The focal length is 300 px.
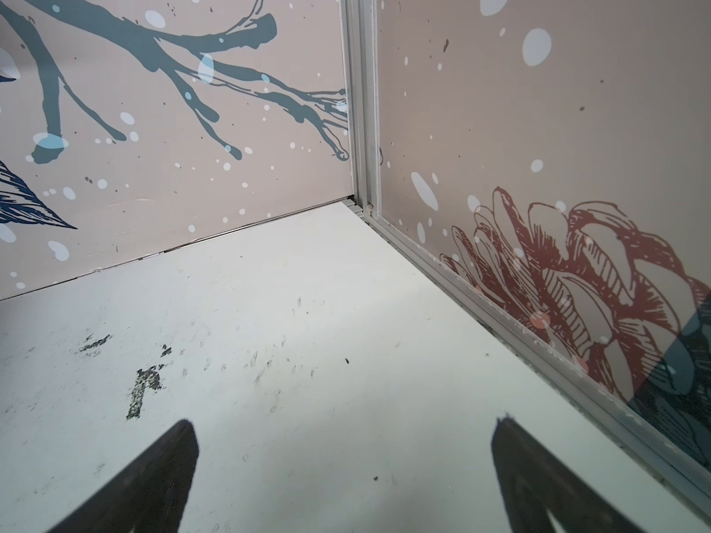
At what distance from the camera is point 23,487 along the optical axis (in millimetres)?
192

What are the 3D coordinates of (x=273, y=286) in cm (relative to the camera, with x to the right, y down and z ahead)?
(-9.4, 2.1, 33.9)

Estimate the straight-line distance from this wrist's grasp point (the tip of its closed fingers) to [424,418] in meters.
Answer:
0.141

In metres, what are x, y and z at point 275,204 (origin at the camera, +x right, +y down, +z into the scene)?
(-0.137, -0.099, 0.503)

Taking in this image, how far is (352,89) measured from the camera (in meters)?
0.458

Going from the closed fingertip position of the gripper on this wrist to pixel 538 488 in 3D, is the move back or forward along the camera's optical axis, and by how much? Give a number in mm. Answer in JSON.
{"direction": "back", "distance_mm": 21}

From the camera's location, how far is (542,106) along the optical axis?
0.242 meters

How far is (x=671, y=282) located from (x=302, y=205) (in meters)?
0.455

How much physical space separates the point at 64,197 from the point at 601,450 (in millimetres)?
593

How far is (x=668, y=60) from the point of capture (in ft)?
0.572

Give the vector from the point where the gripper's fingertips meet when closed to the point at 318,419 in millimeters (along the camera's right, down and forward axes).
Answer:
(-23, 55, 123)

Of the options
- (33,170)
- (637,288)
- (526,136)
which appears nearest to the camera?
(637,288)

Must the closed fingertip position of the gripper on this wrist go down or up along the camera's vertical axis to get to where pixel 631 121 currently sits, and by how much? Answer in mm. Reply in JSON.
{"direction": "up", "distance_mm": 137}

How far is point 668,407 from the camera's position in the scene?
0.235 metres

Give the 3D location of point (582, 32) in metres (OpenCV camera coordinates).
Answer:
(0.151, -0.147, 0.204)

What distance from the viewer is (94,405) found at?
23.5 cm

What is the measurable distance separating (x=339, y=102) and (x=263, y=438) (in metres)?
0.443

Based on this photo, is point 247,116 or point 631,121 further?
point 247,116

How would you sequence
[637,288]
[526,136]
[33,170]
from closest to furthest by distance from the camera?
1. [637,288]
2. [526,136]
3. [33,170]

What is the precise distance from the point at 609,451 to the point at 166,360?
0.338 metres

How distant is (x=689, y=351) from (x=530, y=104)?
7.91 inches

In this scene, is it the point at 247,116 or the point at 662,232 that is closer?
the point at 662,232

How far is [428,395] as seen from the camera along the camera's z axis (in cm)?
22.8

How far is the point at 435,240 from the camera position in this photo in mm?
430

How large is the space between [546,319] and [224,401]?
0.307 metres

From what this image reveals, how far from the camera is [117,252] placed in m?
0.425

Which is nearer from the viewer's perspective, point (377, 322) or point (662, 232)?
point (662, 232)
